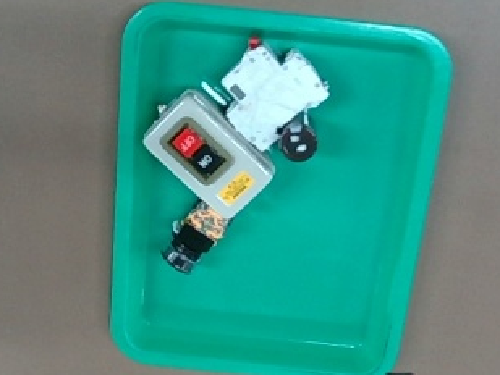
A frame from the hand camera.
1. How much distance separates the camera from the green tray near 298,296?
About 58.7 cm.
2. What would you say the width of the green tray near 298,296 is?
About 26.1 cm.
